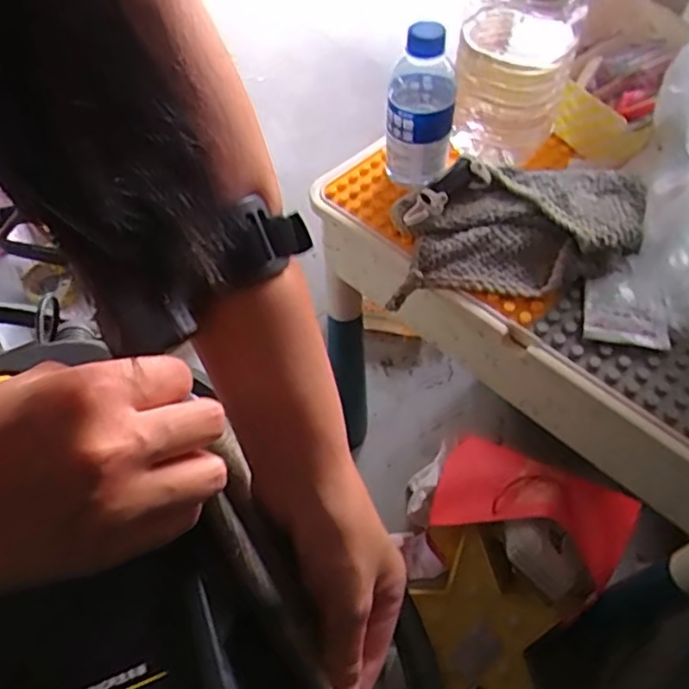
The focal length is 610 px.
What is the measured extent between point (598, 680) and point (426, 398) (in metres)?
0.477

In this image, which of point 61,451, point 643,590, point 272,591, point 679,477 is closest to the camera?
point 61,451

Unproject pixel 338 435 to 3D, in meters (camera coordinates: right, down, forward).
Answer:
(-0.003, 0.044, 0.291)

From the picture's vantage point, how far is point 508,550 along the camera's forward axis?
0.735 metres

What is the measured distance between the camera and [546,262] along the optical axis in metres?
0.510

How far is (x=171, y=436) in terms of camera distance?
22.8cm

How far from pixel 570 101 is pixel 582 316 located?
225mm

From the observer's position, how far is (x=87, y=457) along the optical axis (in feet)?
0.685

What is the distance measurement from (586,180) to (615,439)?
225mm

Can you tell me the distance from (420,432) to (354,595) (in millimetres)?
722

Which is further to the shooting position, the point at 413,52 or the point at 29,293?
the point at 29,293

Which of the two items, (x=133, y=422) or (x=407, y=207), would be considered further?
(x=407, y=207)

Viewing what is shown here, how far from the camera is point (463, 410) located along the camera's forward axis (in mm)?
987

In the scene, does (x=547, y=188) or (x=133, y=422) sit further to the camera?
(x=547, y=188)

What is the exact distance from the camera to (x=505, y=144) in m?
0.593

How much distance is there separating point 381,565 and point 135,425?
150mm

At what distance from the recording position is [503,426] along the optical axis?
0.930 metres

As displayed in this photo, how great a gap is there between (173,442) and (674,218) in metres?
0.458

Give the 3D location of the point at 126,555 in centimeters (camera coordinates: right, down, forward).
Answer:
(-8.4, 8.1, 23.3)

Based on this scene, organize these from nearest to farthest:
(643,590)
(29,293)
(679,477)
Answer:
(679,477)
(643,590)
(29,293)

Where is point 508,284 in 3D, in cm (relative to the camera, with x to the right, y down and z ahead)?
(13.8, -5.0, 50.9)

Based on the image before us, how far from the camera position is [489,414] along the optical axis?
3.132 feet

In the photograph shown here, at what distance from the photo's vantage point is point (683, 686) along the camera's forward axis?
579 millimetres
